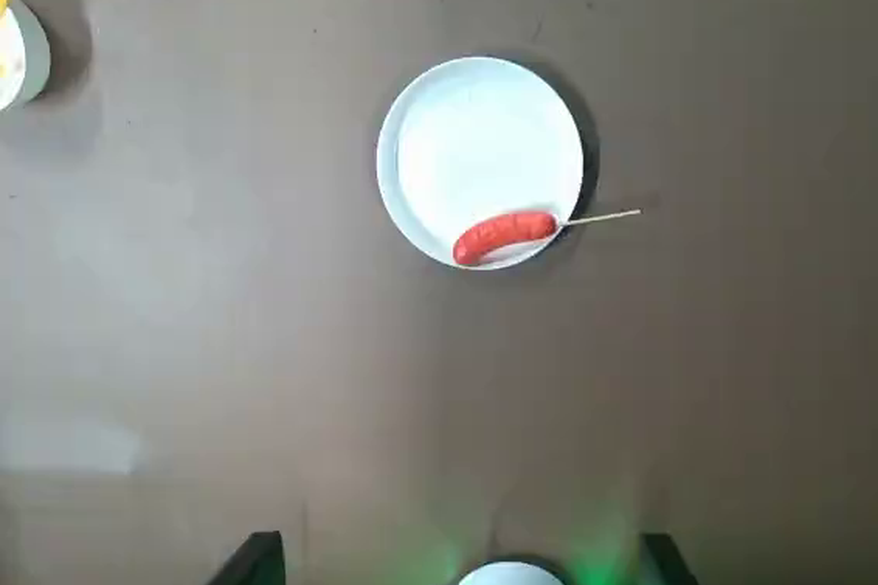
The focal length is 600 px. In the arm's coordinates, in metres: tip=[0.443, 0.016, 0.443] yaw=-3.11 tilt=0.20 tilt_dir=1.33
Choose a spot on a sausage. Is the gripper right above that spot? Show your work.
Sausage: at (512, 228)
Going straight down, the gripper lands at: (515, 246)
Offset right in the picture ≈ -0.002 m
Offset up in the picture ≈ 0.019 m
Picture right, in the arm's axes = (cos(yaw), sin(yaw)) = (cos(-3.11), sin(-3.11)) = (-1.000, -0.032)
Picture up, in the arm's axes = (-sin(yaw), cos(yaw)) = (0.032, -1.000)
Move = offset right × picture right + offset up × picture up = -0.002 × (-1.000, -0.032) + 0.019 × (0.032, -1.000) = (0.003, -0.019) m
Goal = tip + move = (0.443, 0.016) + (0.003, -0.019) = (0.446, -0.003) m
Distance to move = √(0.003² + (-0.019)²) = 0.019 m
Lined up (within 0.02 m)? 0.019 < 0.02, so yes
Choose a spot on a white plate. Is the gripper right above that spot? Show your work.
White plate: at (481, 143)
Going straight down, the gripper lands at: (515, 246)
Offset right in the picture ≈ -0.030 m
Offset up in the picture ≈ 0.092 m
Picture right, in the arm's axes = (cos(yaw), sin(yaw)) = (cos(-3.11), sin(-3.11)) = (-1.000, -0.032)
Picture up, in the arm's axes = (-sin(yaw), cos(yaw)) = (0.032, -1.000)
Move = offset right × picture right + offset up × picture up = -0.030 × (-1.000, -0.032) + 0.092 × (0.032, -1.000) = (0.033, -0.091) m
Goal = tip + move = (0.443, 0.016) + (0.033, -0.091) = (0.476, -0.075) m
Distance to move = √(0.033² + (-0.091)²) = 0.097 m
Lined up (within 0.02 m)? 0.097 ≥ 0.02, so no
